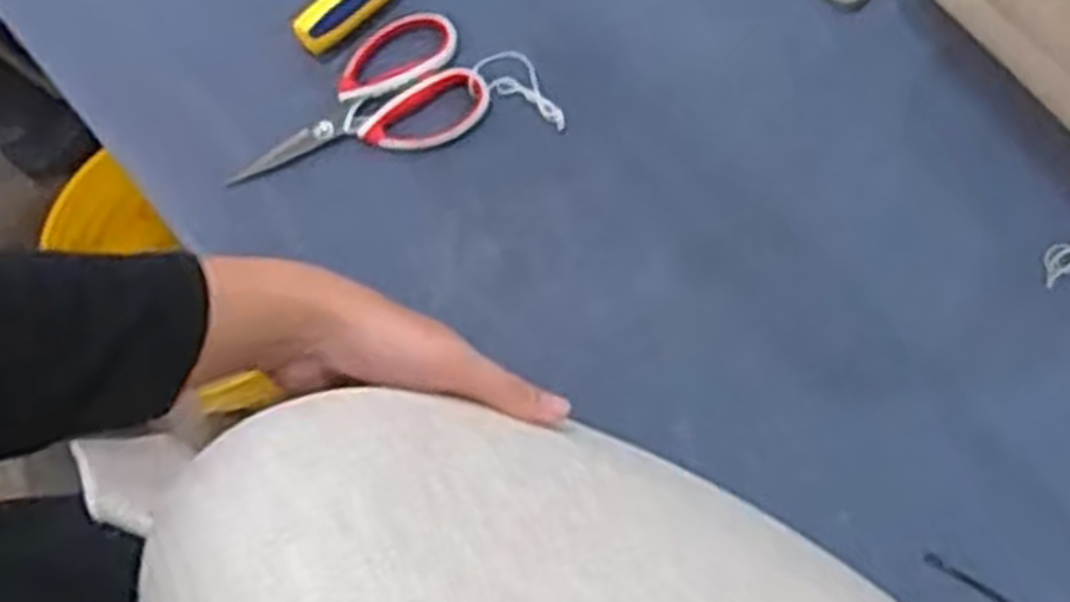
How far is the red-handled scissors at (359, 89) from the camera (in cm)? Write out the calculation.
Opposite edges: (235, 174), (477, 126)
Actual span across the view: about 17.6 cm
Span in the image = sqrt((477 - 235)^2 + (174 - 126)^2) = 247 px
Focal length: about 1070 px
Distance = focal length * actual span / span in the image = 1070 * 17.6 / 247 = 76.2 cm
